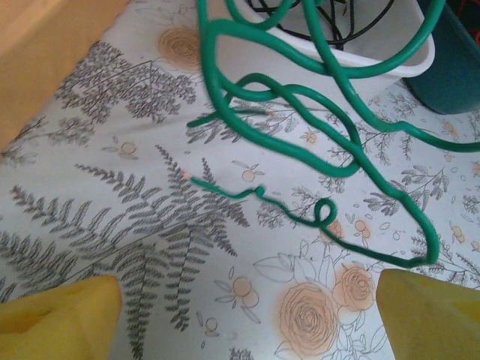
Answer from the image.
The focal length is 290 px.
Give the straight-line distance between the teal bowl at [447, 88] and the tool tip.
The gap from the gripper tips to the teal bowl is around 275 millimetres.
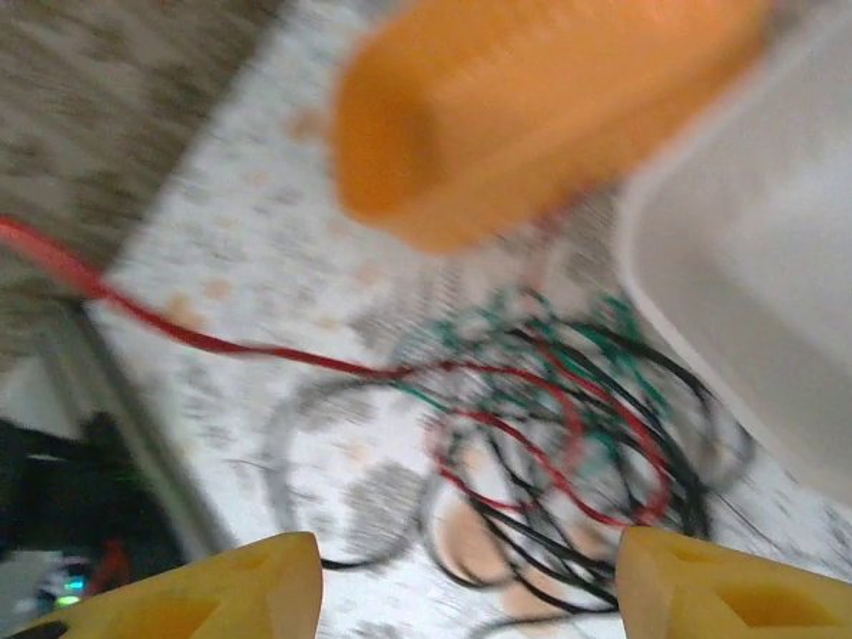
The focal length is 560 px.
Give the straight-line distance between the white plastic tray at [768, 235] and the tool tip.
The gap from the gripper tips to the white plastic tray at [768, 235] is around 230 millimetres.
